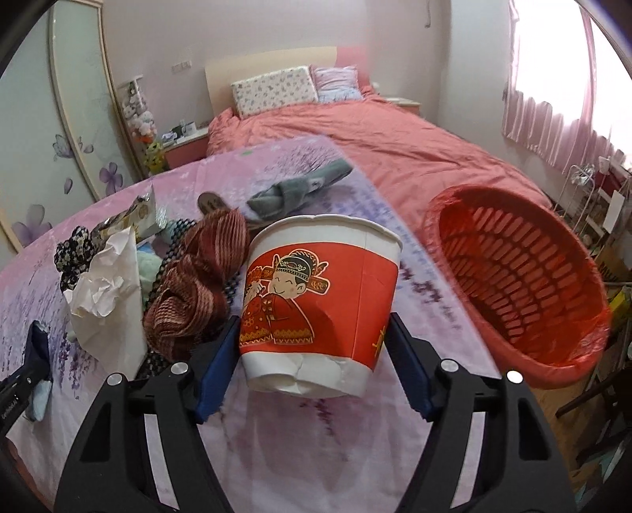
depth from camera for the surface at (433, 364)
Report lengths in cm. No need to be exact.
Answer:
Looks like 8cm.
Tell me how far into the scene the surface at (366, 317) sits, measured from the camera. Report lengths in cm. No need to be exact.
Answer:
Its depth is about 10cm.
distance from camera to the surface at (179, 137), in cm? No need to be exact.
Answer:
That's 164cm.
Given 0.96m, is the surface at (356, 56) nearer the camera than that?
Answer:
no
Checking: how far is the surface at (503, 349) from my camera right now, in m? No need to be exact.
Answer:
It's about 0.13m away.
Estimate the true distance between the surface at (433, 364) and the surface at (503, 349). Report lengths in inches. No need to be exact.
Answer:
I'd say 5in.
